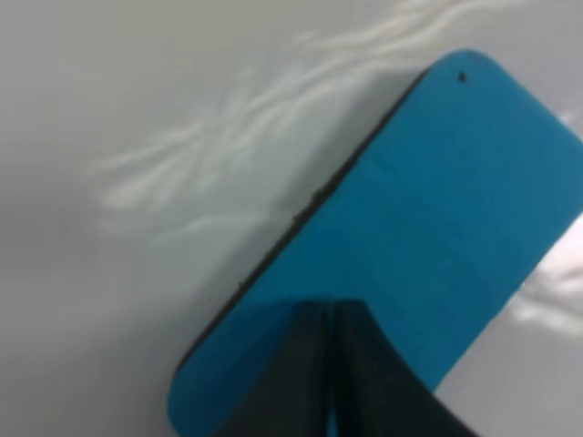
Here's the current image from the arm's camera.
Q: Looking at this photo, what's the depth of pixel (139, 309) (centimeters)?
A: 12 centimeters
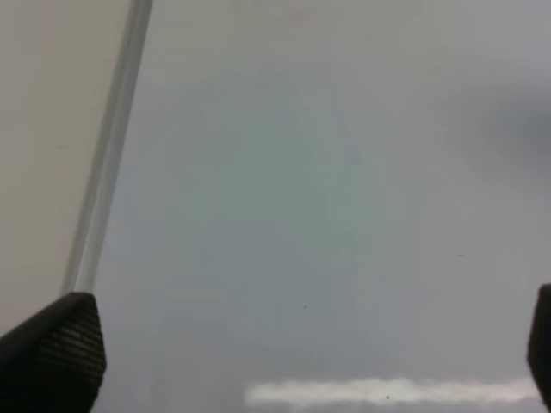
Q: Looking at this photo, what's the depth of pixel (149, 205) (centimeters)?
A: 43 centimeters
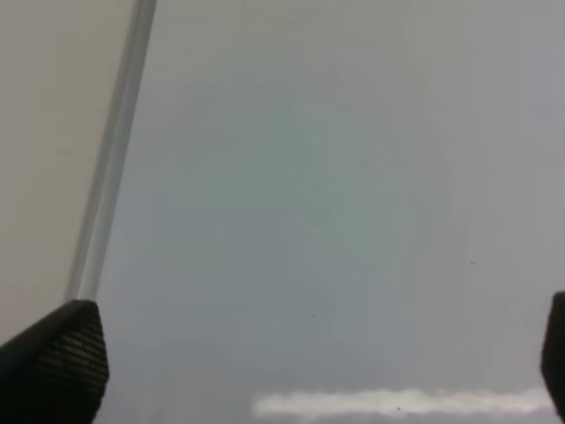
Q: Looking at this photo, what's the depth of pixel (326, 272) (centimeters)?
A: 40 centimeters
